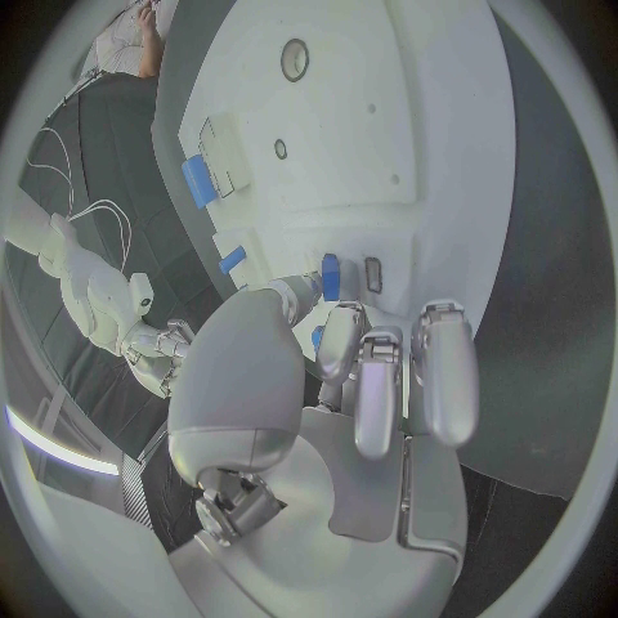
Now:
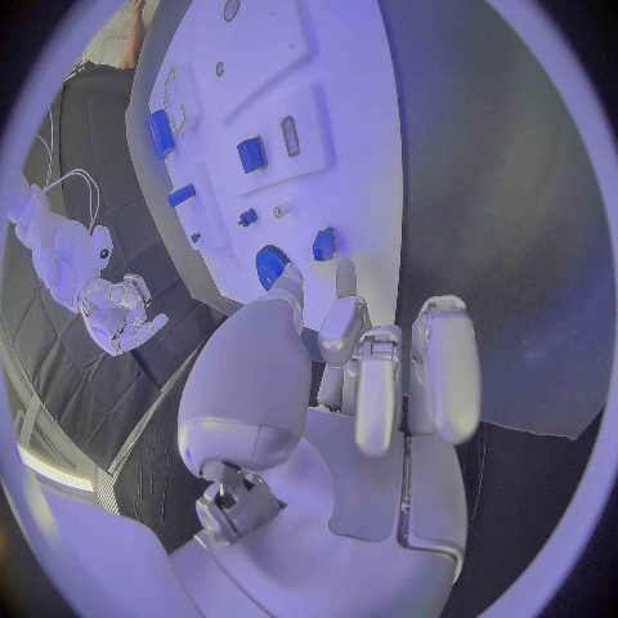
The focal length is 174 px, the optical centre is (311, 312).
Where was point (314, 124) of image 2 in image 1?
[404, 279]
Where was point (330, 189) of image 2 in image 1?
[402, 322]
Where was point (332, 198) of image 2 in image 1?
[403, 328]
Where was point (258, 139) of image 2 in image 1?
[333, 258]
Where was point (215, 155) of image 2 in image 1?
[271, 232]
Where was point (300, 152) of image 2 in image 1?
[382, 292]
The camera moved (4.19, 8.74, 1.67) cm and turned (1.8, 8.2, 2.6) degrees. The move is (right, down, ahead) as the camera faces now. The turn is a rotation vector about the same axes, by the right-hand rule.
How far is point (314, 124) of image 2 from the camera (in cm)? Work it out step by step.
Same point in image 1: (404, 279)
Lens distortion: too large to triangulate
Estimated depth ≈ 9.3 cm
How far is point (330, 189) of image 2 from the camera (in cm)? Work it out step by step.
Same point in image 1: (402, 322)
Lens distortion: too large to triangulate
Estimated depth ≈ 12.7 cm
